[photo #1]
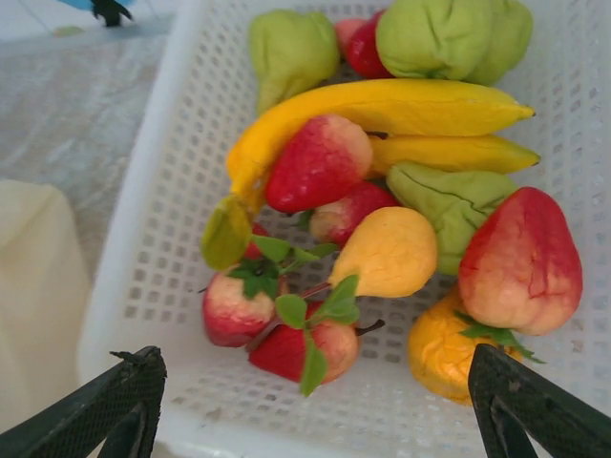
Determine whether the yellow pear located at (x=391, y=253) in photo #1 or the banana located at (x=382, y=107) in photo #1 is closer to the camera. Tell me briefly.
The yellow pear, I think.
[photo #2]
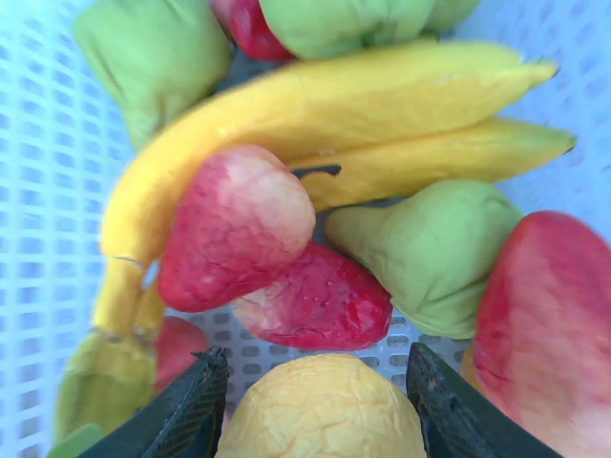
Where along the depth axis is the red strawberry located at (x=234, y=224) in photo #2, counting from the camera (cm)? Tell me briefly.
Approximately 12.4 cm.
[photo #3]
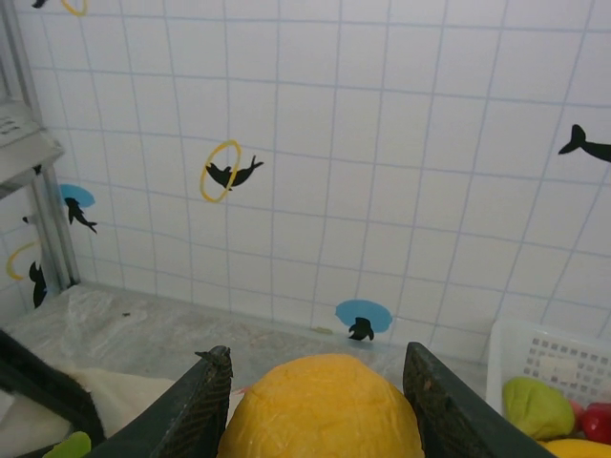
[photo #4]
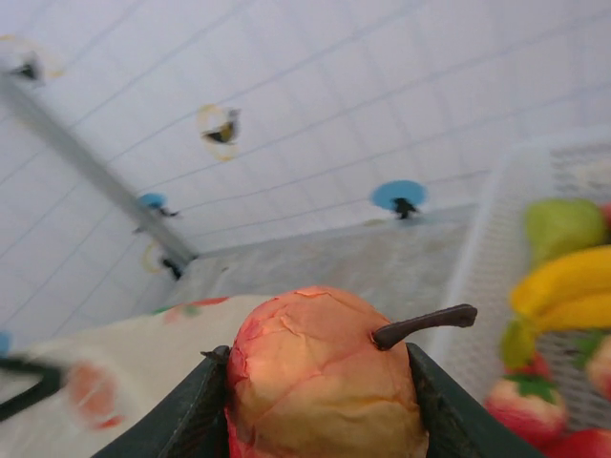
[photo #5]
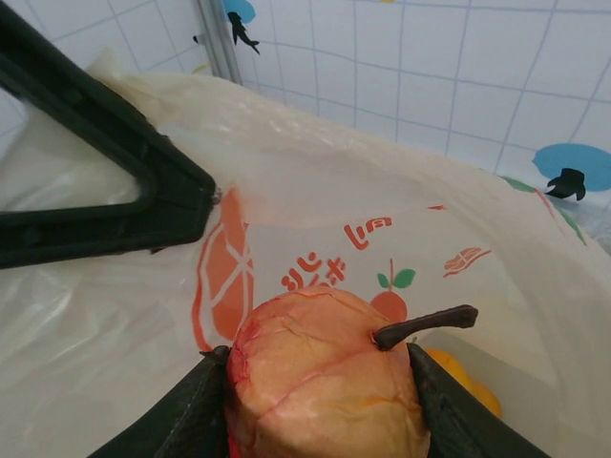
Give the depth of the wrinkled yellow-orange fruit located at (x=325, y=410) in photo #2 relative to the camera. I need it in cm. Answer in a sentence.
It's about 7.2 cm away.
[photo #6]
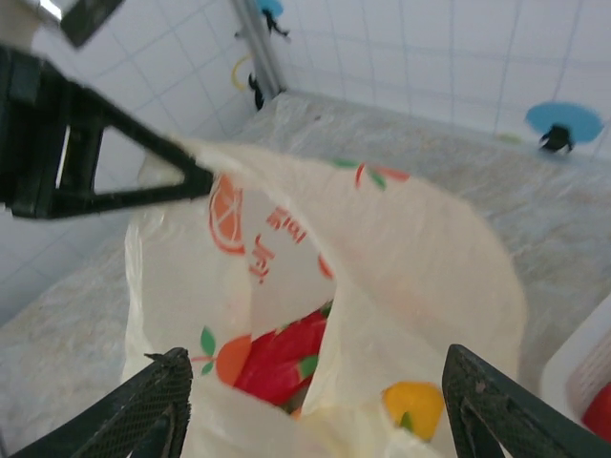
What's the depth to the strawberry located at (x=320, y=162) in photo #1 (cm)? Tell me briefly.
Estimated at 21.9 cm.
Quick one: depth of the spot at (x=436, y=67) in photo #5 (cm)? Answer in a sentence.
Its depth is about 46.3 cm.
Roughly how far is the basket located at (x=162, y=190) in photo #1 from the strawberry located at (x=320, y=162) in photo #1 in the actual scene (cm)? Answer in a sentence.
The distance is about 9.7 cm.
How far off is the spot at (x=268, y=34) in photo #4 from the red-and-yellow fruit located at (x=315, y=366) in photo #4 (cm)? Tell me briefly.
About 48.8 cm apart.
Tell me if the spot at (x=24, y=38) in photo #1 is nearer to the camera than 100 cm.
yep
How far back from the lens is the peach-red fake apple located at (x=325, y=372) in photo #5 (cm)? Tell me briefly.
Maybe 7.8 cm.
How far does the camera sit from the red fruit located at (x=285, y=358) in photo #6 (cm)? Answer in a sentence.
The depth is 34.0 cm.
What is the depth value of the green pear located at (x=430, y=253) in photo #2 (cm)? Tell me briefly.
13.2 cm or so.
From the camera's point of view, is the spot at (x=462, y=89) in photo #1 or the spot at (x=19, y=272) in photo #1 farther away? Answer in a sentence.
I think the spot at (x=19, y=272) in photo #1.
